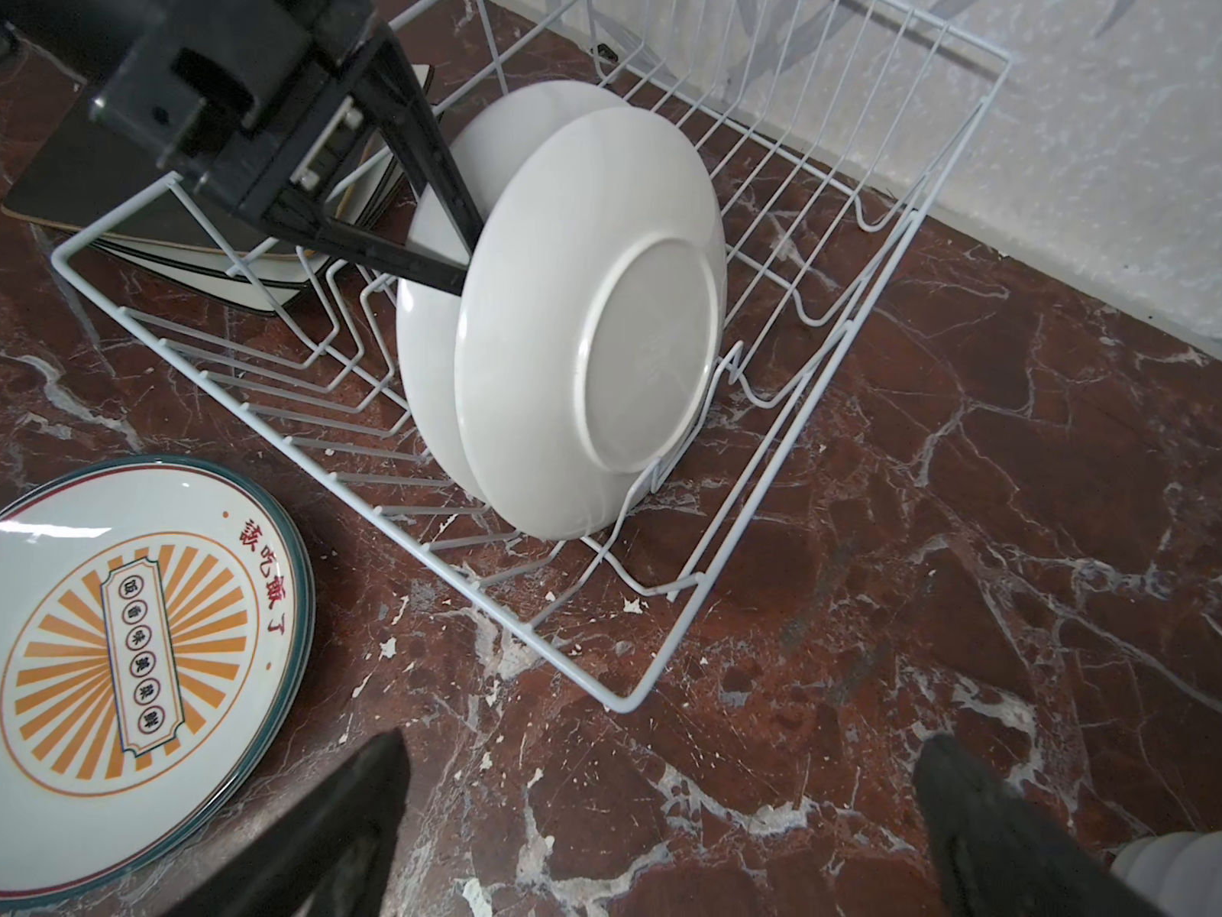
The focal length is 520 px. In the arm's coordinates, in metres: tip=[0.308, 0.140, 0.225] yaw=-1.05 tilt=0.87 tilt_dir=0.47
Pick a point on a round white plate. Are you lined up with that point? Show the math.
Round white plate: pixel (126, 600)
Going straight down, the gripper lands at: (628, 717)
Offset right in the image ≈ -0.280 m
Offset up in the image ≈ 0.058 m
Image right, in the arm's axes = (cos(yaw), sin(yaw)) = (cos(-1.05), sin(-1.05)) = (0.498, -0.867)
Image up, in the arm's axes = (-sin(yaw), cos(yaw)) = (0.867, 0.498)
Move = offset right × image right + offset up × image up = -0.280 × (0.498, -0.867) + 0.058 × (0.867, 0.498) = (-0.089, 0.272) m
New position = tip + move = (0.308, 0.140) + (-0.089, 0.272) = (0.219, 0.412) m
Length of the move = √((-0.089)² + 0.272²) = 0.286 m
Lined up (within 0.02 m)? 0.286 ≥ 0.02, so no
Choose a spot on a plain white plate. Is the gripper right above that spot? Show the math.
Plain white plate: pixel (498, 141)
Going straight down, the gripper lands at: (628, 717)
Offset right in the image ≈ -0.055 m
Offset up in the image ≈ 0.193 m
Image right, in the arm's axes = (cos(yaw), sin(yaw)) = (cos(-1.05), sin(-1.05)) = (0.498, -0.867)
Image up, in the arm's axes = (-sin(yaw), cos(yaw)) = (0.867, 0.498)
Move = offset right × image right + offset up × image up = -0.055 × (0.498, -0.867) + 0.193 × (0.867, 0.498) = (0.140, 0.144) m
New position = tip + move = (0.308, 0.140) + (0.140, 0.144) = (0.448, 0.284) m
Length of the move = √(0.140² + 0.144²) = 0.201 m
Lined up (within 0.02 m)? 0.201 ≥ 0.02, so no
